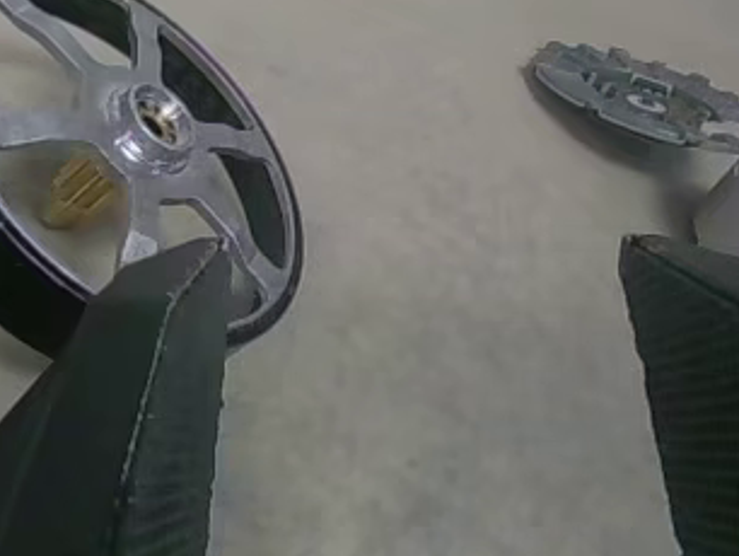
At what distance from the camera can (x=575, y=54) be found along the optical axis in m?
0.360

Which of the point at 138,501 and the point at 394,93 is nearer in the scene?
the point at 138,501

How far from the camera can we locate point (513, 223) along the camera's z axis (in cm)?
27.2

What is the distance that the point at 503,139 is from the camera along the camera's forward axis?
309mm

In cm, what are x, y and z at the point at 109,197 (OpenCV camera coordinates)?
(-4.8, -1.5, 17.5)

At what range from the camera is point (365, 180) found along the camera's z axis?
0.819ft

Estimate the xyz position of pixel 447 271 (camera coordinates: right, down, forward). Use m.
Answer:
(0.019, -0.002, 0.238)

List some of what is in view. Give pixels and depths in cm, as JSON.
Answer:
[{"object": "rotor", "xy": [92, 148], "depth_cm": 15.8}]

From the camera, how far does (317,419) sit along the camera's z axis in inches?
7.19

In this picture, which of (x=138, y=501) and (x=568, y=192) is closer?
(x=138, y=501)

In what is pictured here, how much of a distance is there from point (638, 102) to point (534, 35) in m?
0.072

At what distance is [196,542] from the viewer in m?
0.084

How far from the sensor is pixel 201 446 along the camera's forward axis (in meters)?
0.089

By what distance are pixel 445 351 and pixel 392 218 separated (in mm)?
43

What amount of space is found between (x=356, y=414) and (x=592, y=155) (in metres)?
0.180

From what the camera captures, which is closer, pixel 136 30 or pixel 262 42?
pixel 136 30

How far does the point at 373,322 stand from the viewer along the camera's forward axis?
0.691 feet

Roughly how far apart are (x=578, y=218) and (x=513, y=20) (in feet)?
0.451
